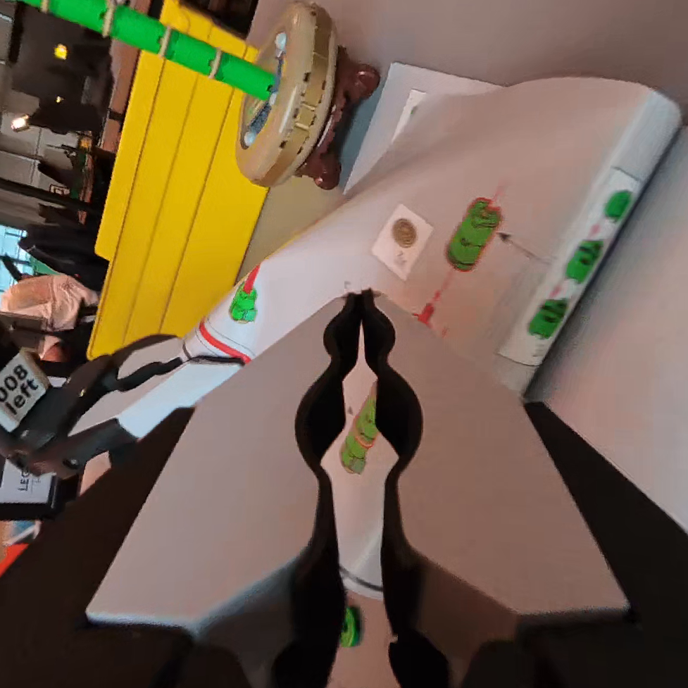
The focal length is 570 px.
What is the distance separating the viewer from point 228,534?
0.244ft

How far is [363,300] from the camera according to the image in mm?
133

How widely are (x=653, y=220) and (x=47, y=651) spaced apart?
15.8 centimetres

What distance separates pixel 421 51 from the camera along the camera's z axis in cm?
28.5

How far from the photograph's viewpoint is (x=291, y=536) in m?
0.074

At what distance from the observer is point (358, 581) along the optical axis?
20.6cm

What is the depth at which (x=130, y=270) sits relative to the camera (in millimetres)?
454

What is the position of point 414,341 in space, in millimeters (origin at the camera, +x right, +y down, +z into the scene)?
(14, 0, 112)

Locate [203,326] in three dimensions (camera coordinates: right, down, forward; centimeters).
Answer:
(-6.4, -0.8, 26.3)

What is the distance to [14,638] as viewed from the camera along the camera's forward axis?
6.3 cm

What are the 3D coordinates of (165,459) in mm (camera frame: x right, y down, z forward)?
(-27, 17, 86)

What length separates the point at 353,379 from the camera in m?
0.203

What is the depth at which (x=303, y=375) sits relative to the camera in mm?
103
